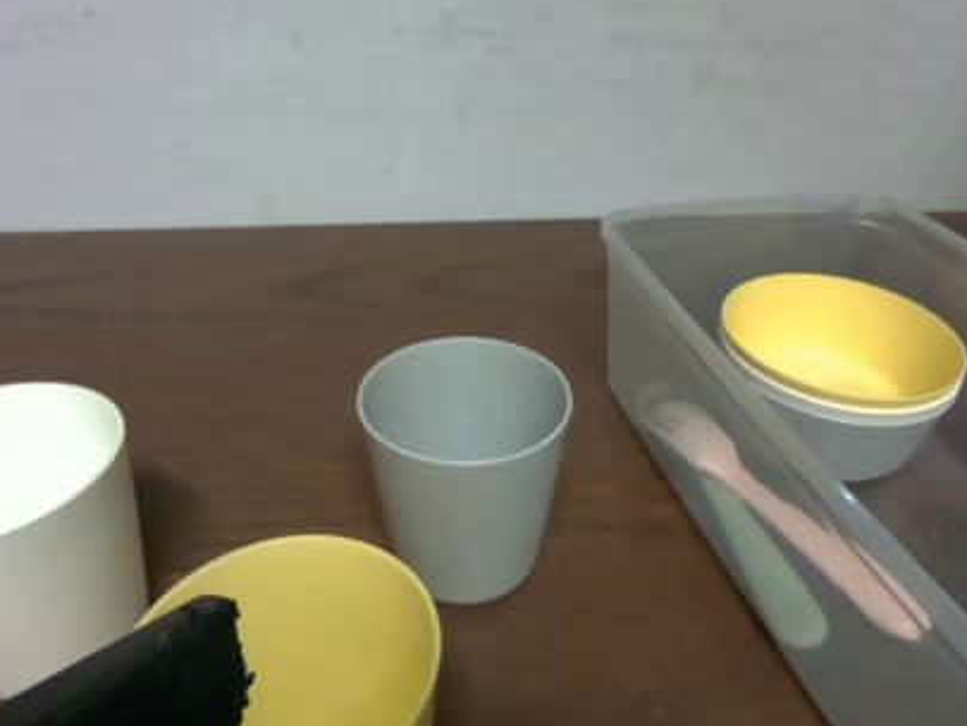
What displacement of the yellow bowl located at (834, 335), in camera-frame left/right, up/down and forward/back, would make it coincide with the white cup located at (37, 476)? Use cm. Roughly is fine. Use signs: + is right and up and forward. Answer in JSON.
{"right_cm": -33, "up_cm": -5, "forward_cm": -15}
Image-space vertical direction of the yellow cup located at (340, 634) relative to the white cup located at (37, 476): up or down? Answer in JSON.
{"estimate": "down"}
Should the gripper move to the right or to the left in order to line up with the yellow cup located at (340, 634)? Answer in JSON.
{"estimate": "left"}
